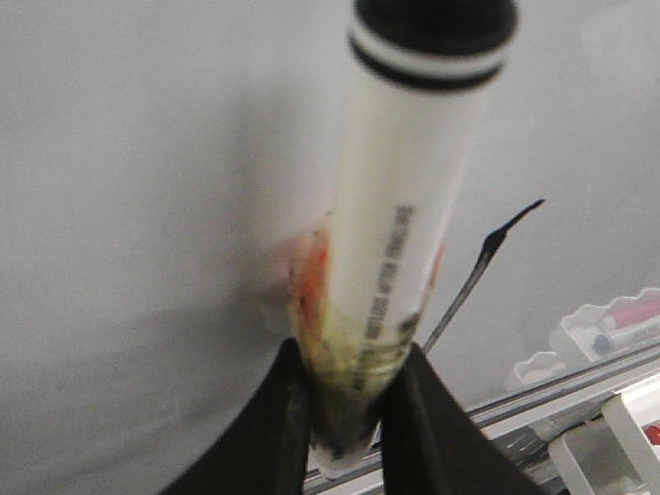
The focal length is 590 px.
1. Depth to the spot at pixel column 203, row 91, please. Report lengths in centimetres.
7.6 centimetres.
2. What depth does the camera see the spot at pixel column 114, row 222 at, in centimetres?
8.8 centimetres.
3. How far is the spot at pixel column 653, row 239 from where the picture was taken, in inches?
7.5 inches.
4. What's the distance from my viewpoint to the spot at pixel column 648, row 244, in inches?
7.6 inches.
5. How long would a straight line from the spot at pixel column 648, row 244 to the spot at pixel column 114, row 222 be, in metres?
0.171 metres.
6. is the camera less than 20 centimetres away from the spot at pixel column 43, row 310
Yes.
